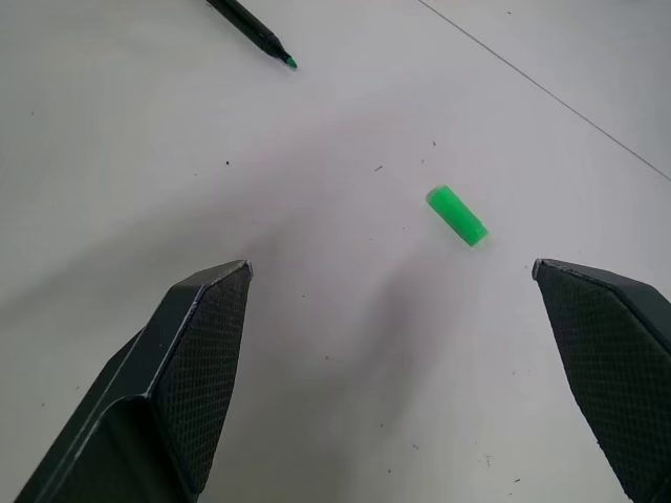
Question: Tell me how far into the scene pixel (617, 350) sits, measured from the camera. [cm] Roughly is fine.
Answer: 7

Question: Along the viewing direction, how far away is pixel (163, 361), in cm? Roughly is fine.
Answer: 6

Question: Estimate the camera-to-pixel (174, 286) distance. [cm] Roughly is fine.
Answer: 8

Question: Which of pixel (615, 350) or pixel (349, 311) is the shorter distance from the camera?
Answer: pixel (615, 350)

